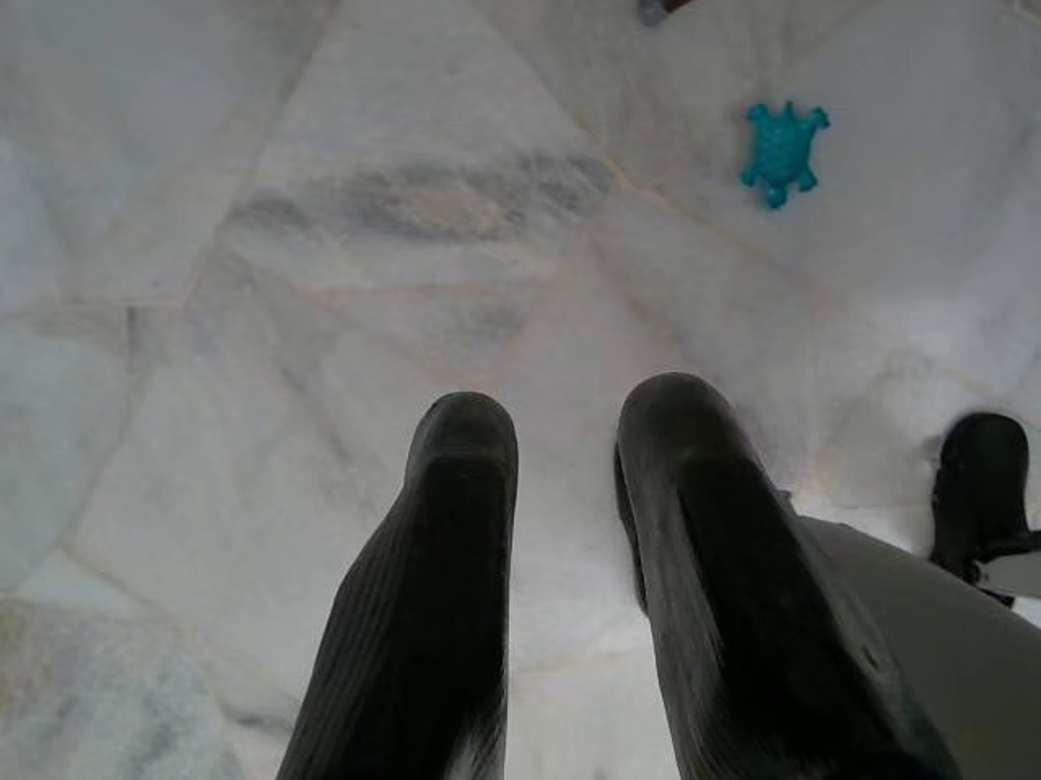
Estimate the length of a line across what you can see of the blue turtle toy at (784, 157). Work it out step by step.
True size ≈ 9.1 cm
Endpoints: (780, 206), (789, 101)
Apparent size = √((789 − 780)² + (206 − 101)²) = 105 px
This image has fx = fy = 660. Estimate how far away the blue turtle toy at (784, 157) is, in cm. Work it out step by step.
Distance from the camera = focal length × true size ÷ apparent size = 660 × 9.1 ÷ 105 = 57.2 cm
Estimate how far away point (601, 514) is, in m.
0.638
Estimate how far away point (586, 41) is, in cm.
60.6
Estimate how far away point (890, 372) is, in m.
0.604
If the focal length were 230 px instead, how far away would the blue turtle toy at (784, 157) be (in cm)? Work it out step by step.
Distance from the camera = focal length × true size ÷ apparent size = 230 × 9.1 ÷ 105 = 19.9 cm
